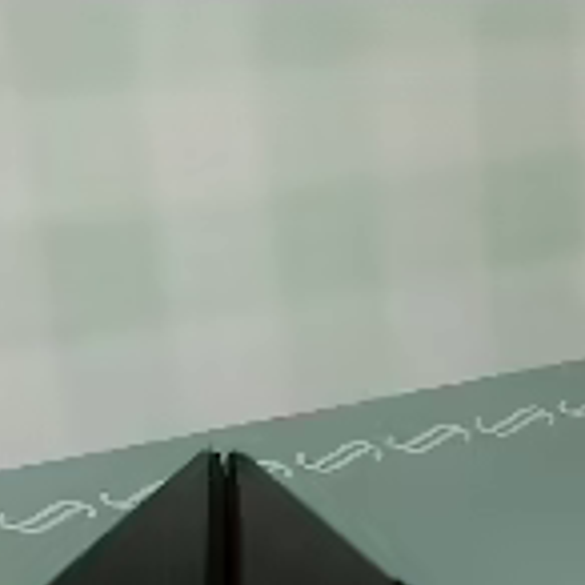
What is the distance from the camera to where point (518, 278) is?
355mm

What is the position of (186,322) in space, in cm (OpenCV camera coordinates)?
(-3.6, 1.0, 32.3)

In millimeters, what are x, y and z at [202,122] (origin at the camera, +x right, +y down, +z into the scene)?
(-30, -56, 318)

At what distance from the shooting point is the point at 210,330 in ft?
1.069

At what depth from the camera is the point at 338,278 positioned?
33.6 centimetres

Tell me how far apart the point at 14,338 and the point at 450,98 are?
0.170 metres

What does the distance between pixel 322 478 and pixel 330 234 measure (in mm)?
87

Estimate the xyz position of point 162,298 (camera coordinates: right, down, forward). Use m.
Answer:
(-0.043, 0.002, 0.320)

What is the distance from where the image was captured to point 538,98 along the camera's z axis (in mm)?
350

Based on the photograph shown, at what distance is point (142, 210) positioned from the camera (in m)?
0.316

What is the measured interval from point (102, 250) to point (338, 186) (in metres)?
0.083

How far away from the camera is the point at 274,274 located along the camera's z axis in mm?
330

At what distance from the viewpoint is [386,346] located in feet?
1.128

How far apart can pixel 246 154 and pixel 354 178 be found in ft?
0.127

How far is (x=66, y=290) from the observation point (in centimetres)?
31.1

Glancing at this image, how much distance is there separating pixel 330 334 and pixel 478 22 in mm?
119

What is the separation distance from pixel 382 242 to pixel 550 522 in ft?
0.422

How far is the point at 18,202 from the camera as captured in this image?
1.000 ft
